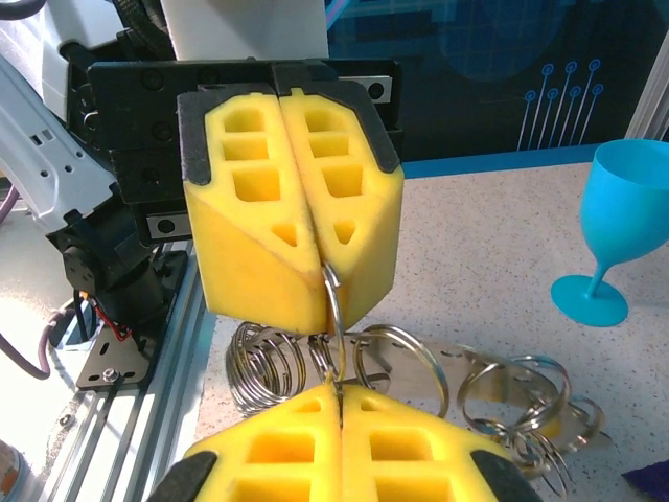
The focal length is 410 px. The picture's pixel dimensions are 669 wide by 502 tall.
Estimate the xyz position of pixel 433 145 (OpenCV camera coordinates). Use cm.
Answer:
(16.8, -18.9, 70.5)

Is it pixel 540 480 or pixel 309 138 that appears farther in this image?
pixel 540 480

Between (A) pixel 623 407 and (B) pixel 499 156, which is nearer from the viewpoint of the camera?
(A) pixel 623 407

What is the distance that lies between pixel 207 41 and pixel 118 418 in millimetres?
360

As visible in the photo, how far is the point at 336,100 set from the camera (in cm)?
11.2

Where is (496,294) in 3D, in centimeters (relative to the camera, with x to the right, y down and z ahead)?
(17.8, 4.4, 45.5)

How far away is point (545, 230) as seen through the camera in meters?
0.534

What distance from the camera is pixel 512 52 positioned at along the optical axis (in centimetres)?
61.4

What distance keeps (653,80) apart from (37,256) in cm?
97.1

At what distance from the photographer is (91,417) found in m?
0.373

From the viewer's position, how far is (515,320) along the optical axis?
1.396 ft

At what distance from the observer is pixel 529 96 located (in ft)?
2.166

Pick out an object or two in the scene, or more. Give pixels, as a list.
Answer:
- thin wire keyring (333, 297)

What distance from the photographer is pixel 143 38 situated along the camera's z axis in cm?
20.1

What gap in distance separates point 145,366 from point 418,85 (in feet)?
1.786

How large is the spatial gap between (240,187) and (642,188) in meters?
0.333

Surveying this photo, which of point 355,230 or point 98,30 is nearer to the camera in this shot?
point 355,230

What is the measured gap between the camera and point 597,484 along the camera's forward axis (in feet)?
0.996
